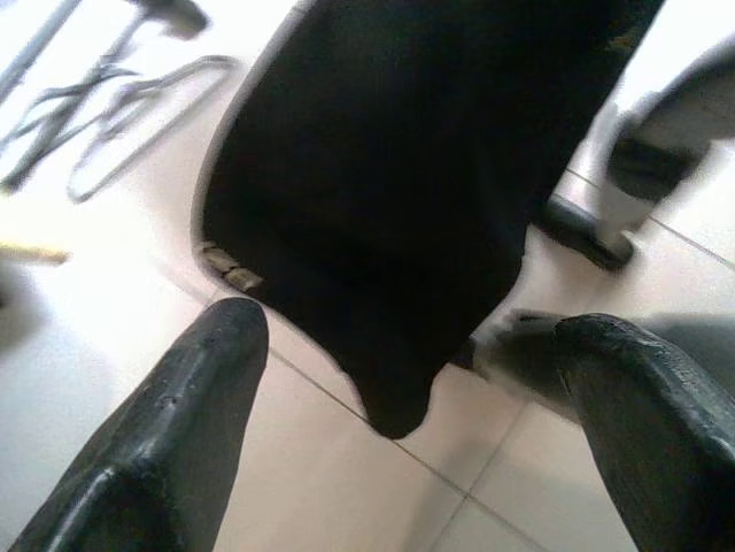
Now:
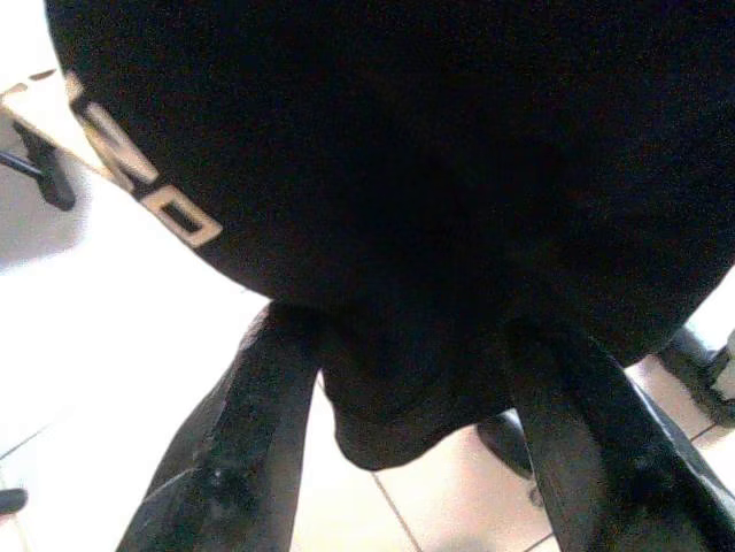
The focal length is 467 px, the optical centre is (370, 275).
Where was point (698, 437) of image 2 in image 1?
[608, 291]
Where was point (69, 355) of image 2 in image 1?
[59, 442]
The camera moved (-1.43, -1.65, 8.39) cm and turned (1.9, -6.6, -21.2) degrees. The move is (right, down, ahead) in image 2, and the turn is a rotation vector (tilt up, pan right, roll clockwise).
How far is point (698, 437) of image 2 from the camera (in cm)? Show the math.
In image 1: (608, 291)
Lens distortion: small
Corrected for the turn = (608, 291) rotated by (-1.9, 6.6, 21.2) degrees = (653, 409)
Shift in x = 653 - 698 = -45 px
Pixels from centre = 653 - 370 = 283 px
Depth = (focal length × move right - pixels from centre × move ahead) / shift = (467 × (-1.43) - 283 × 8.39) / (-45) = (-667.81 - 2374.37) / (-45) = -3042.18 / (-45) = 67.6 cm
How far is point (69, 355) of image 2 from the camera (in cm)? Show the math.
In image 1: (59, 442)
Lens distortion: small
Corrected for the turn = (59, 442) rotated by (-1.9, 6.6, 21.2) degrees = (90, 340)
Shift in x = 90 - 69 = 21 px
Pixels from centre = 90 - 370 = -280 px
Depth = (focal length × move right - pixels from centre × move ahead) / shift = (467 × (-1.43) - (-280) × 8.39) / 21 = (-667.81 - (-2349.2)) / 21 = 1681.39 / 21 = 80.1 cm
